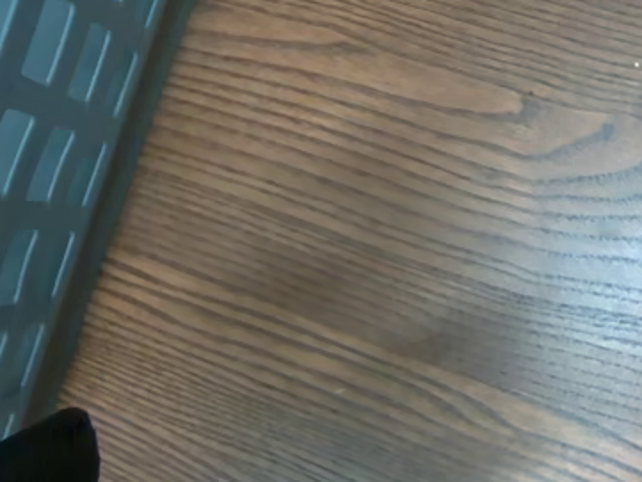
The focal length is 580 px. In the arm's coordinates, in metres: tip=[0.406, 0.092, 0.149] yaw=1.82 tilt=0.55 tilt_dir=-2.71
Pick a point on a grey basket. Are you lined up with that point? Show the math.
Grey basket: at (4, 16)
Where the gripper would land: (428, 345)
Offset right in the image ≈ -0.104 m
Offset up in the image ≈ 0.094 m
Image right, in the arm's axes = (cos(yaw), sin(yaw)) = (cos(1.82), sin(1.82)) = (-0.247, 0.969)
Image up, in the arm's axes = (-sin(yaw), cos(yaw)) = (-0.969, -0.247)
Move = offset right × image right + offset up × image up = -0.104 × (-0.247, 0.969) + 0.094 × (-0.969, -0.247) = (-0.065, -0.124) m
Target = tip + move = (0.406, 0.092) + (-0.065, -0.124) = (0.341, -0.032) m
Length of the move = √((-0.065)² + (-0.124)²) = 0.140 m
Lined up (within 0.02 m)? 0.140 ≥ 0.02, so no
